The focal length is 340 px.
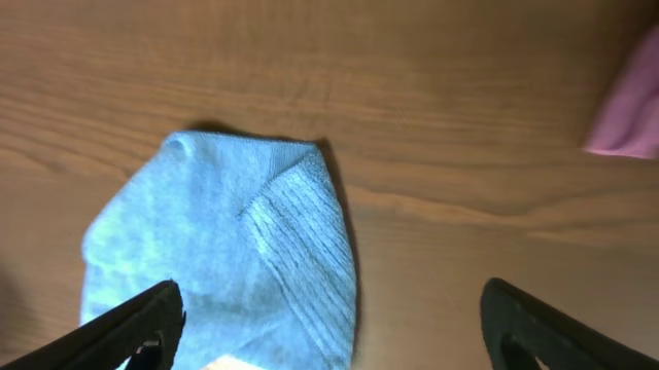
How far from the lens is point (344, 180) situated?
27.7 centimetres

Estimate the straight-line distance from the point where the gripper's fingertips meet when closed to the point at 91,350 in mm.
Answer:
55

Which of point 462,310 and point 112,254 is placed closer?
point 462,310

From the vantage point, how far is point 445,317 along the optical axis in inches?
10.72

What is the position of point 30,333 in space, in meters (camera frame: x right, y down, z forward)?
(-0.295, 0.150, 0.331)

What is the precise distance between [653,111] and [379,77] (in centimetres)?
19.0

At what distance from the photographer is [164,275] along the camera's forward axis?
30.4 centimetres

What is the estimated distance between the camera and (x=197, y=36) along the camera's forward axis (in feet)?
0.943

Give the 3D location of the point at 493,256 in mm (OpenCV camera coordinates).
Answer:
(133, 58, 264)

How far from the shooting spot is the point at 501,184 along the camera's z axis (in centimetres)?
26.0

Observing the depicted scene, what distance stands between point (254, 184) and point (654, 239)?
0.310 meters

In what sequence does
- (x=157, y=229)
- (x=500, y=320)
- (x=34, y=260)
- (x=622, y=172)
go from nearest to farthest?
1. (x=500, y=320)
2. (x=622, y=172)
3. (x=157, y=229)
4. (x=34, y=260)

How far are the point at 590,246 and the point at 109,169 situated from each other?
412 mm

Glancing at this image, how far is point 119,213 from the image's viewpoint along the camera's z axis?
11.88 inches

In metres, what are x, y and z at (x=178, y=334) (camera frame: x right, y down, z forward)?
(-0.041, 0.042, 0.092)

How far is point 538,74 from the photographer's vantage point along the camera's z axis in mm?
251

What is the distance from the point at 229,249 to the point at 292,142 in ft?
0.359

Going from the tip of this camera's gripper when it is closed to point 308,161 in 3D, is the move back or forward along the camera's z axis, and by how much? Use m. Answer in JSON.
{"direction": "forward", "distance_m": 0.179}

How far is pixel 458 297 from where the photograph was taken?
27.0 centimetres

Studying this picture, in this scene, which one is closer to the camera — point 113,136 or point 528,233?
point 528,233

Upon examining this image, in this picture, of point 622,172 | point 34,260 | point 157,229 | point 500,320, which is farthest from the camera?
point 34,260

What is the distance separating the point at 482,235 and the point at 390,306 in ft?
0.309

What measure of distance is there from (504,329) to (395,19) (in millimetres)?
247

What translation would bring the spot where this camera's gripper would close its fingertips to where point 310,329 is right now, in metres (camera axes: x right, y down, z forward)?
(-0.013, 0.088, 0.187)

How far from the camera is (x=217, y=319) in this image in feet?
0.965

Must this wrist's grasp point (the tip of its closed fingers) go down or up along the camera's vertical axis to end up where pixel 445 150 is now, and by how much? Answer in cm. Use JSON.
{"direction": "up", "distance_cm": 6.1}

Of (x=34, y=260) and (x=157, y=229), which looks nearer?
(x=157, y=229)
